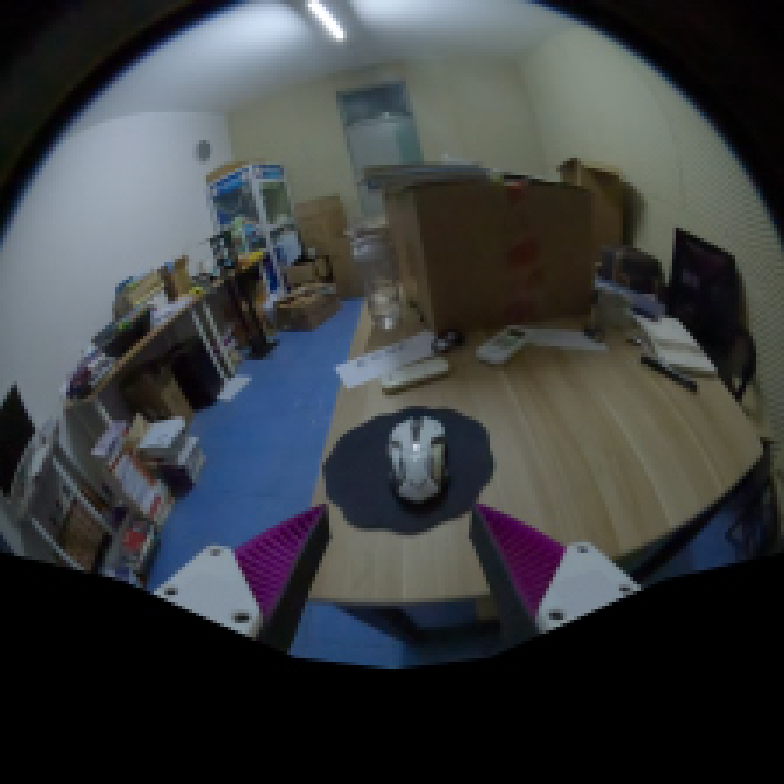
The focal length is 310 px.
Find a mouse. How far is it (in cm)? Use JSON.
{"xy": [418, 446], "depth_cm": 35.3}
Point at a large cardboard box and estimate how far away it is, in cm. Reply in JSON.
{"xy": [488, 253], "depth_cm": 52.8}
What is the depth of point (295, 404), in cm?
181.7
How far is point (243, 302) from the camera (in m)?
2.495
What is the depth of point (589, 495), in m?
0.282
